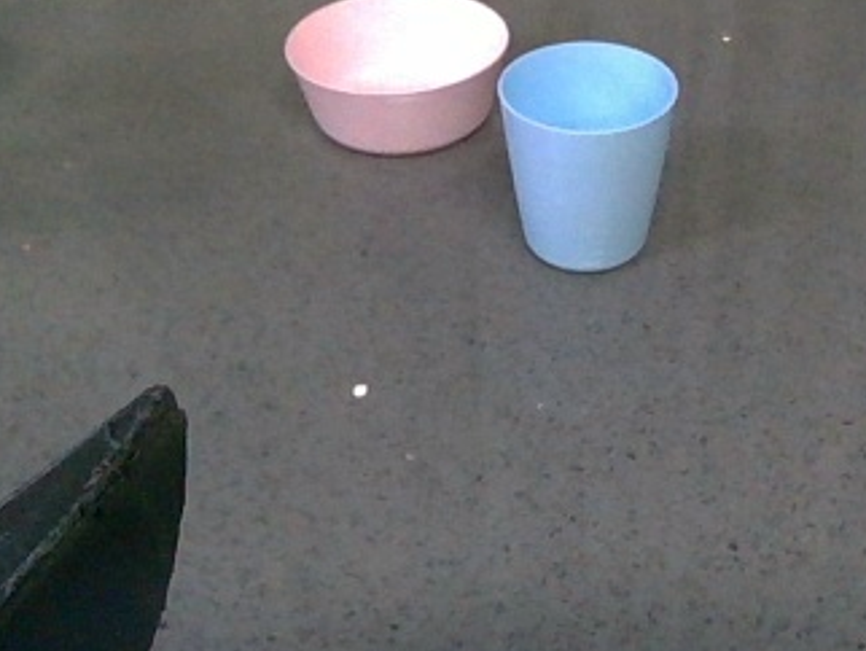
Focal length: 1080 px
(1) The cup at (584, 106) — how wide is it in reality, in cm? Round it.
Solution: 6 cm.
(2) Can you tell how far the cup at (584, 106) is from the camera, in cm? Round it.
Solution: 50 cm.
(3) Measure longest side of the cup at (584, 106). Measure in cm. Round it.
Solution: 10 cm.
